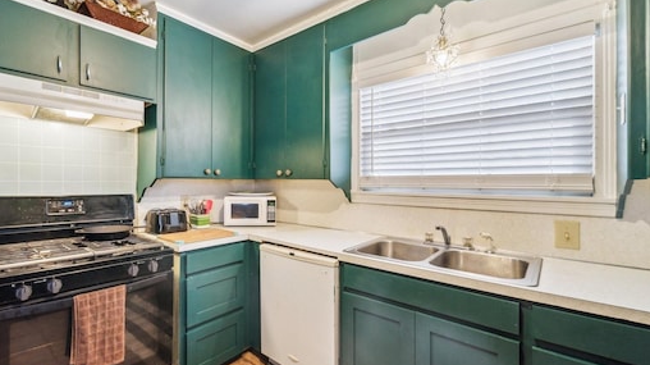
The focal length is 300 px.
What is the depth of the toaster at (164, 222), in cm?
216.0
